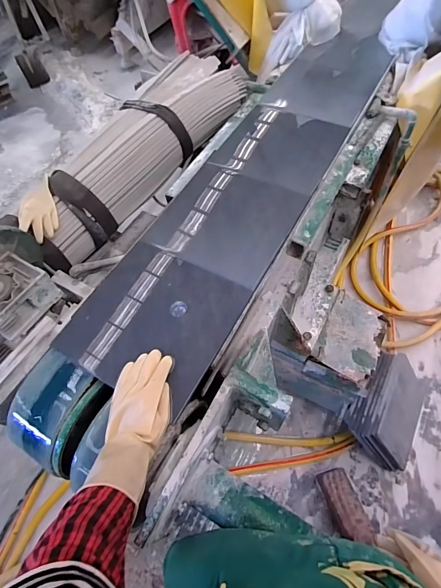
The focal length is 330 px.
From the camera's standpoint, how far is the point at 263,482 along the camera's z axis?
3.878 feet

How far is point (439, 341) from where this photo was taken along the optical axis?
1.420 metres

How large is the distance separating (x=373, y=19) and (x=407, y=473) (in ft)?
5.448

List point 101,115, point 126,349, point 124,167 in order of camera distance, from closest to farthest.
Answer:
1. point 126,349
2. point 124,167
3. point 101,115

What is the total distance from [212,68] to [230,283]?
0.881 metres

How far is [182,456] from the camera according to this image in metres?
0.587

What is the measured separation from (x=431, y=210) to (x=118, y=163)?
1623 mm

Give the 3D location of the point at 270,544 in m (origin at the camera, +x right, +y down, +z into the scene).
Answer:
(0.065, 0.331, 0.439)

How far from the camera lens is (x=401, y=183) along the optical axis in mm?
1291

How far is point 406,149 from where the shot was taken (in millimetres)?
1147

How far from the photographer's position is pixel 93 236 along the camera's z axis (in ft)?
3.320

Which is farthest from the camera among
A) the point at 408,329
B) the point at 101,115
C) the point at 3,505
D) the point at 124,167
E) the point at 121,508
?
the point at 101,115

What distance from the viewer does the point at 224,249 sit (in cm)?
76.3

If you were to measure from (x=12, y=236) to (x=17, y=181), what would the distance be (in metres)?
1.564

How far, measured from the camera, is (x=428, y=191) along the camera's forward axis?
1826mm

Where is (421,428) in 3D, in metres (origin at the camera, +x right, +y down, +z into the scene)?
(0.756, 0.507, 1.248)

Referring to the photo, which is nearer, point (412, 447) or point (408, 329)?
point (412, 447)

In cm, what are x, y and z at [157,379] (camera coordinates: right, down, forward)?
(-11.2, 15.1, 58.8)

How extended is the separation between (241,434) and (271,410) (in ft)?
2.270

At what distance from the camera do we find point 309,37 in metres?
1.187

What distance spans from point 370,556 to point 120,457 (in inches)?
13.03

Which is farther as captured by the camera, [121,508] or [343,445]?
[343,445]
